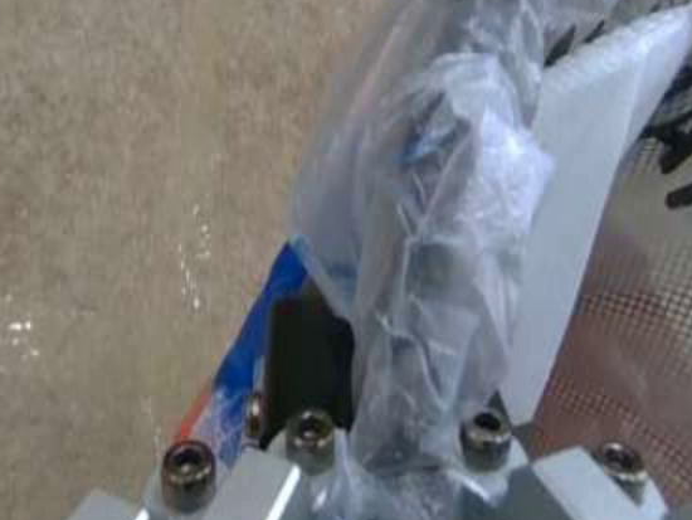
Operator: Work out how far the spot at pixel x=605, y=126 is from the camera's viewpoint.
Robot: 13.1 centimeters
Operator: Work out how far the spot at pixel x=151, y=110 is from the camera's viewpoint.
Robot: 51.6 centimeters
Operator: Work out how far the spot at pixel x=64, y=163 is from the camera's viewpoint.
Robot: 46.8 centimeters
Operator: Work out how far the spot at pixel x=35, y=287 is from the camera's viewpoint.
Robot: 42.4 centimeters
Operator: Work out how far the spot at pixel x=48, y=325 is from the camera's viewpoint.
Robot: 41.8 centimeters
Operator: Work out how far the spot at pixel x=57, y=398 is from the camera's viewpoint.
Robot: 40.3 centimeters
